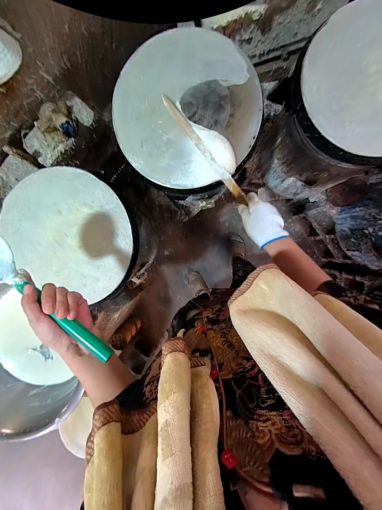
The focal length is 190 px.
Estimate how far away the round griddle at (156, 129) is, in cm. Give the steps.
Opposite edges: (189, 26), (190, 194)
Actual size ~ 43.3 cm
Size in pixels = sqrt((190 - 189)**2 + (194 - 26)**2) = 168 px
Distance from the camera = focal length * actual size / size in pixels = 190 * 43.3 / 168 = 49.0 cm
